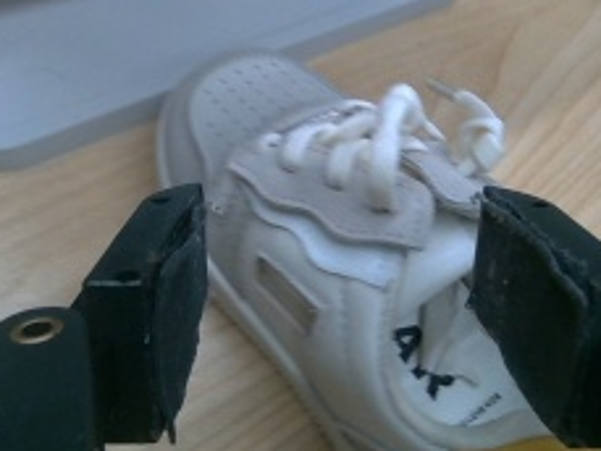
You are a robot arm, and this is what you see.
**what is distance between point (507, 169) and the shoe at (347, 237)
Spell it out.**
fourteen centimetres

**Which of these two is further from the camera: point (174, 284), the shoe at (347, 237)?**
the shoe at (347, 237)

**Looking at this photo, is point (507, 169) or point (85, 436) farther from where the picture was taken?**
point (507, 169)

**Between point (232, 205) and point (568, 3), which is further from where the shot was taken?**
point (568, 3)

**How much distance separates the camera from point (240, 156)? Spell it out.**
fourteen centimetres

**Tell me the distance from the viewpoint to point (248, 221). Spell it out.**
thirteen centimetres

